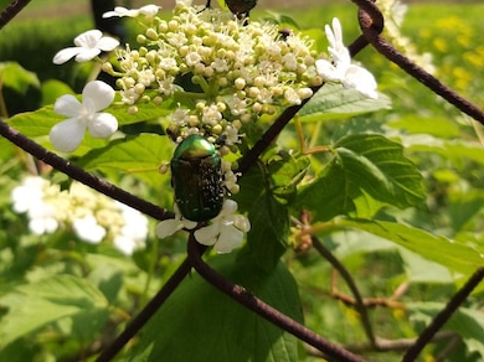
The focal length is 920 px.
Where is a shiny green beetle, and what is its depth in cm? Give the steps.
Position in the image: (197, 179)
Opposite edges: (192, 135), (201, 221)
Size in the image = √((201 − 192)² + (221 − 135)²) = 86 px
Real size ≈ 1.9 cm
Distance from the camera = focal length × real size / size in the image = 920 × 1.9 / 86 = 20.3 cm
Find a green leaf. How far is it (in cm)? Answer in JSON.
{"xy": [444, 253], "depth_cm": 24.1}
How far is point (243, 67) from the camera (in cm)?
22.0
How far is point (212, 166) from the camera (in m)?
0.21
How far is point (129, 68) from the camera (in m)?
0.22
